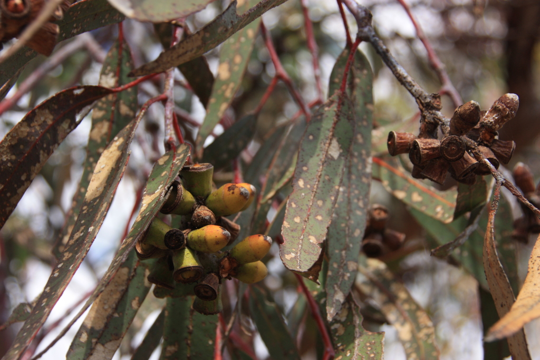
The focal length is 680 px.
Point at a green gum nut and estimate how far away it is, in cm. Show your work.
Location: (228, 200)
Endpoints: (208, 206), (249, 192)
Span in pixels = √((249 - 208)² + (206 - 192)²) = 43 px
Physical span ≈ 1.3 cm
Distance from the camera = focal length · physical span / span in pixels = 680 · 1.3 / 43 = 20.6 cm
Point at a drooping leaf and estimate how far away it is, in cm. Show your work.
Location: (352, 183)
Endpoints: (330, 319), (360, 51)
Span in pixels = √((360 - 330)² + (319 - 51)²) = 270 px
Physical span ≈ 9.6 cm
Distance from the camera = focal length · physical span / span in pixels = 680 · 9.6 / 270 = 24.2 cm
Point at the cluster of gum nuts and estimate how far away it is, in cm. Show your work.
Location: (203, 239)
Endpoints: (203, 163), (205, 313)
Span in pixels = √((205 - 203)² + (313 - 163)²) = 150 px
Physical span ≈ 4.5 cm
Distance from the camera = focal length · physical span / span in pixels = 680 · 4.5 / 150 = 20.4 cm
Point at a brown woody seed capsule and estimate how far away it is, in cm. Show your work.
Location: (501, 112)
Endpoints: (486, 127), (517, 95)
Span in pixels = √((517 - 486)² + (127 - 95)²) = 45 px
Physical span ≈ 1.4 cm
Distance from the camera = focal length · physical span / span in pixels = 680 · 1.4 / 45 = 21.2 cm
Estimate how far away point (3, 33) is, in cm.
17.8
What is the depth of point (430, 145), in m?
0.21
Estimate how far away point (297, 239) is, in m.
0.20
